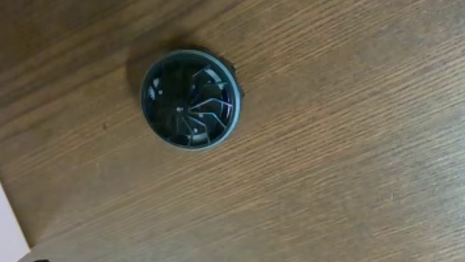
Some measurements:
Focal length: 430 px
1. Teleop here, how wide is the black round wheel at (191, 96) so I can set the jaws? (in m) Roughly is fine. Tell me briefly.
Maybe 0.05 m.
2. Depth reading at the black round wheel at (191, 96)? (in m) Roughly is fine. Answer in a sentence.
The camera is 0.22 m from the black round wheel at (191, 96).
